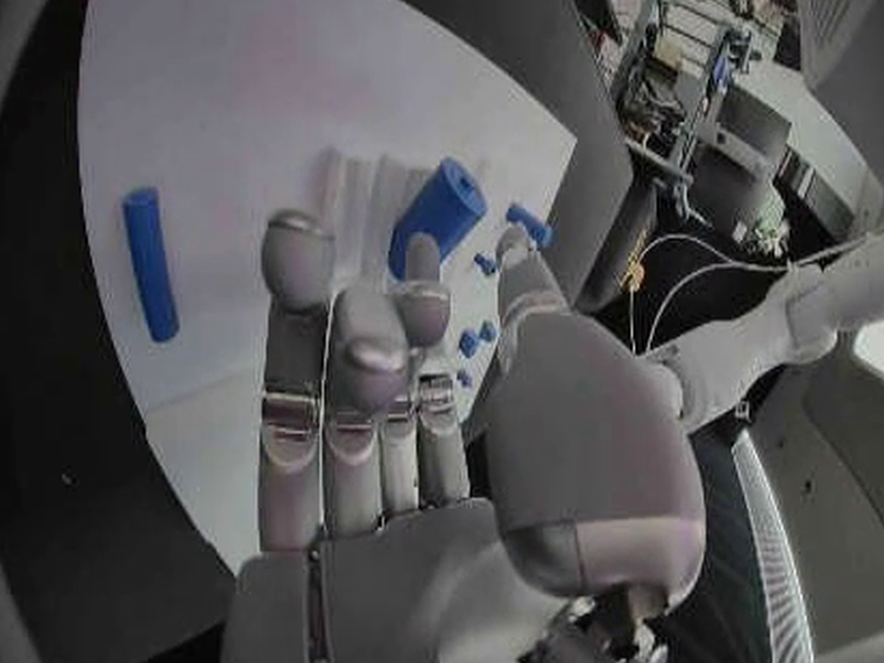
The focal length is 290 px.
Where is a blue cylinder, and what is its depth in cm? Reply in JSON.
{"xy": [436, 215], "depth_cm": 15.2}
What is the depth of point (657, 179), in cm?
120.0
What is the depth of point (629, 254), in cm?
138.3
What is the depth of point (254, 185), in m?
0.103
